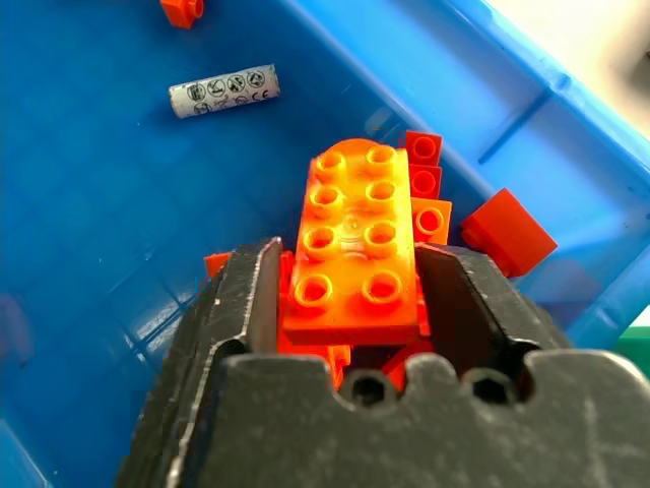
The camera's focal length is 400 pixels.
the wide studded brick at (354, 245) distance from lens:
10.3 cm
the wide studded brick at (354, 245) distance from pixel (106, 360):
12.3 cm
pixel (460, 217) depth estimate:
16.6 cm
